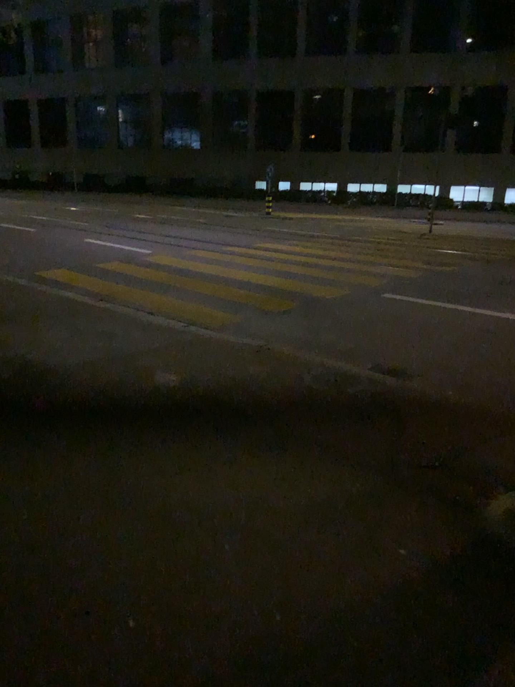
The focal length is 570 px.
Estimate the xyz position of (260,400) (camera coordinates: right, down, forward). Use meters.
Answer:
(0.03, 0.47, 4.16)

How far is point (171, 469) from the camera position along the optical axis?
3.07m

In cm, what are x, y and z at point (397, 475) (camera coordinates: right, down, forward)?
(75, 74, 302)

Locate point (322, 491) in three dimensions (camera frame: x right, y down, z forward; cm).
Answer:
(33, 78, 285)

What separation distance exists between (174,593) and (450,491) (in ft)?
4.88

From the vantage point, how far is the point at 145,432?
3.58m

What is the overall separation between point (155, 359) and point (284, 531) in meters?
2.75

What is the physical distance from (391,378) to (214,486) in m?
2.26

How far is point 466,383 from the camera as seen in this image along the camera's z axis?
458cm

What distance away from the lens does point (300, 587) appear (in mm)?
2148

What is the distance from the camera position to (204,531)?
249 cm

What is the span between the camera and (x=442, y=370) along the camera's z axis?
4.93 m

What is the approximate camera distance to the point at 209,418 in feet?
12.6

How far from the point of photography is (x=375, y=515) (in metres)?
2.63

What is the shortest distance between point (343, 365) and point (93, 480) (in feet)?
8.72

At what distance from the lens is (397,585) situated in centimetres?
216

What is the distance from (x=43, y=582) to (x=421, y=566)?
1.47m

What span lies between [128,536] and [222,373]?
233 centimetres
